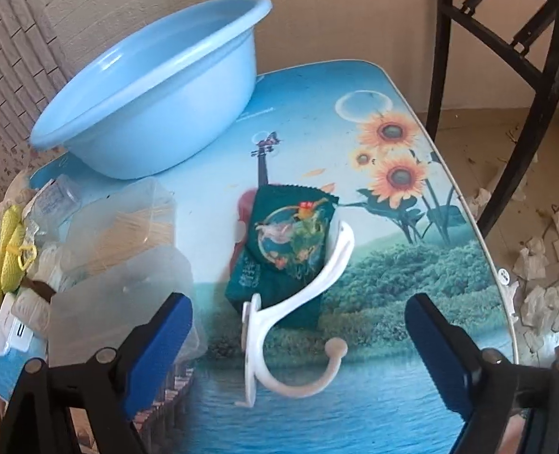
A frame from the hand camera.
the hook seen at 253,344 camera distance (millimeters): 130
measured depth of the spot at 78,58 (millimeters): 623
the spot at 442,248 camera depth (millimeters): 139
range to the spot at 143,166 (millimeters): 214
the spot at 372,356 depth value (millimeters): 121
the spot at 386,34 camera range (millimeters): 620
lens-to-spot at 494,285 distance (millimeters): 118
